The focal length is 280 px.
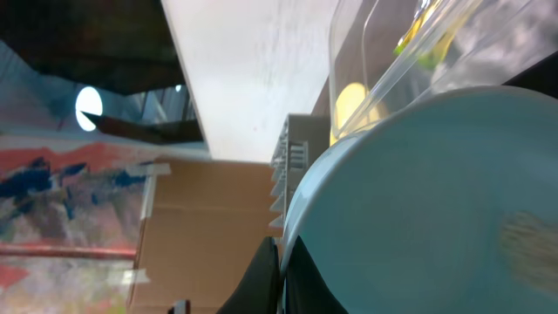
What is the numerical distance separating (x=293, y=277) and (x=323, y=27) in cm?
57.3

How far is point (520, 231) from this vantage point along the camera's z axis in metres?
0.127

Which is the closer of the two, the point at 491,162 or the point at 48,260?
the point at 491,162

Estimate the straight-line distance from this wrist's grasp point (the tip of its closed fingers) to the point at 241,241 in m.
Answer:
1.157

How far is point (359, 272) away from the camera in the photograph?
13.4 cm

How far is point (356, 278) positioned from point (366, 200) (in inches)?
1.60

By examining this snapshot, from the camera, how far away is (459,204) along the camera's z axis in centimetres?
13.1

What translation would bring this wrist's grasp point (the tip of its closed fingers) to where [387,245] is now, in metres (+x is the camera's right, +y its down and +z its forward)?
(0.053, 0.008, 0.039)

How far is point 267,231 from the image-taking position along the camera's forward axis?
1215 mm

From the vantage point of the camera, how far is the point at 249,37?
0.591 m

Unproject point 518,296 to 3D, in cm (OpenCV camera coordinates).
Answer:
(11.2, 6.5, 13.0)

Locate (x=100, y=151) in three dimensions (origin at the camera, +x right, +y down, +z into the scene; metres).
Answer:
(-0.784, -0.019, 1.255)

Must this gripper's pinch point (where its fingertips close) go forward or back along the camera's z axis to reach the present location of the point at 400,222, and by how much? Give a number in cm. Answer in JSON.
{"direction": "forward", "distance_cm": 3.5}

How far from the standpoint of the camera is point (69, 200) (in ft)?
3.869

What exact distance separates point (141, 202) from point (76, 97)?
58.0 centimetres

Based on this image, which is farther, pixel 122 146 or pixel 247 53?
pixel 122 146

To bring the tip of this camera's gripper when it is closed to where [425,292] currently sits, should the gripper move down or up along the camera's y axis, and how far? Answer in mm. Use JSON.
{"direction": "down", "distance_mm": 34}

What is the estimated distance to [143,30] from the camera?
877 mm

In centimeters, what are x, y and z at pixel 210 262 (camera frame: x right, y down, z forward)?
(-26.9, 43.7, 115.6)

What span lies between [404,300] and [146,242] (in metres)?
1.216

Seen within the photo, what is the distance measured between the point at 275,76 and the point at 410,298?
2.075ft

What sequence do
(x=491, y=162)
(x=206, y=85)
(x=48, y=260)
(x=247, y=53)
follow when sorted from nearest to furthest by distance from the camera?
1. (x=491, y=162)
2. (x=247, y=53)
3. (x=206, y=85)
4. (x=48, y=260)

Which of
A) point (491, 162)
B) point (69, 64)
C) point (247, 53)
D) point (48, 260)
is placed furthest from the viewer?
point (69, 64)

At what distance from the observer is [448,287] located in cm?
14.1

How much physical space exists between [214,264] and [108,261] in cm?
41.9

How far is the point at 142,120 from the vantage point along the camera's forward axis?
1303mm

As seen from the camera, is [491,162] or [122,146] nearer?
[491,162]
